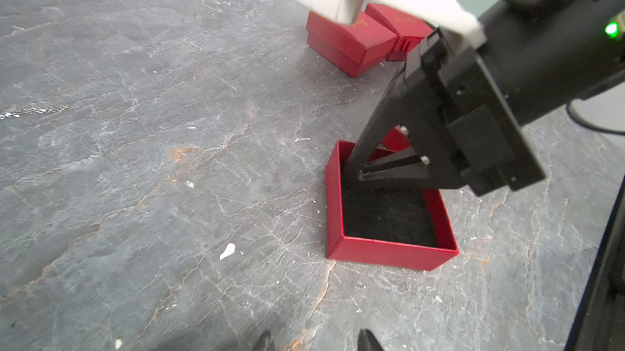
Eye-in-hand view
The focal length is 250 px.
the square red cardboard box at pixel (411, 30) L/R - right
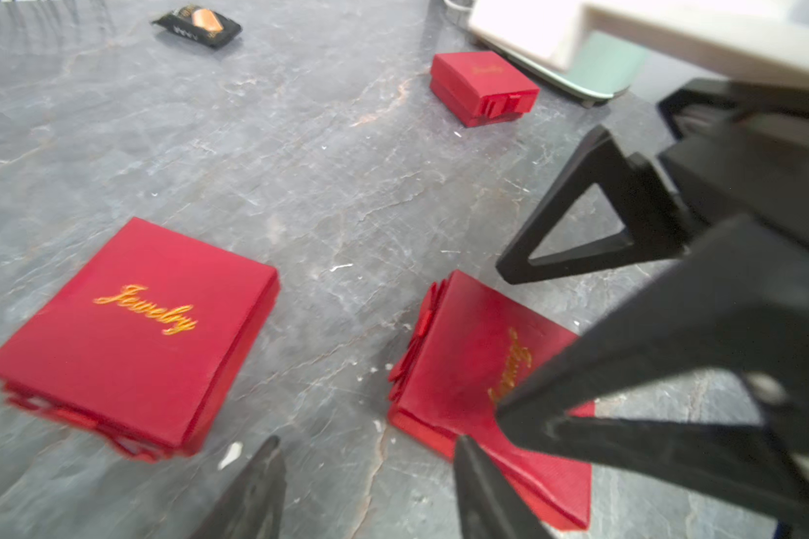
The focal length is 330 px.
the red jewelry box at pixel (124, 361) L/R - left
